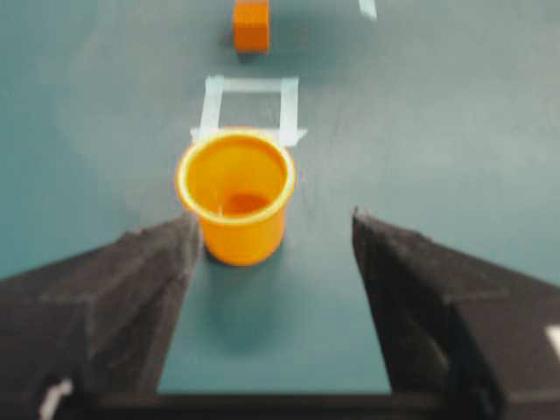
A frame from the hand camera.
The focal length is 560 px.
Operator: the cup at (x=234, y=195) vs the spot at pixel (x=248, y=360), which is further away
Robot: the cup at (x=234, y=195)
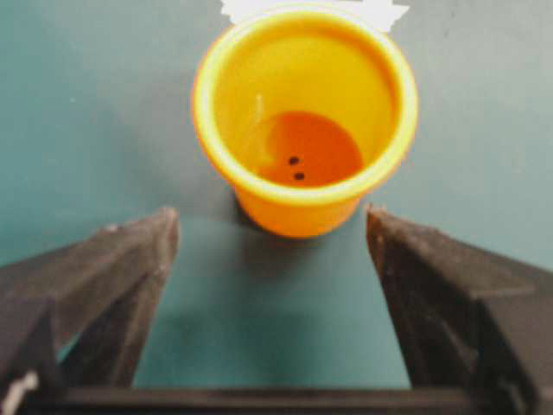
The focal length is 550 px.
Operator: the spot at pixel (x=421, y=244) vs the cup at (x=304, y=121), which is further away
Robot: the cup at (x=304, y=121)
